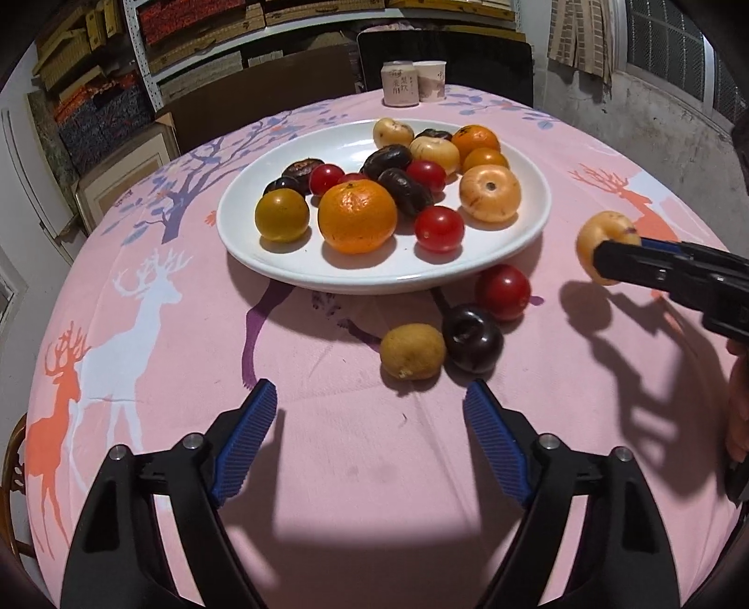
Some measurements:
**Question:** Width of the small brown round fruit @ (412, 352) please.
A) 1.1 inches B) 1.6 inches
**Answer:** A

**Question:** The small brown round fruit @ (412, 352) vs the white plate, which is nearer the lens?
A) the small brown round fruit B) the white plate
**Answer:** A

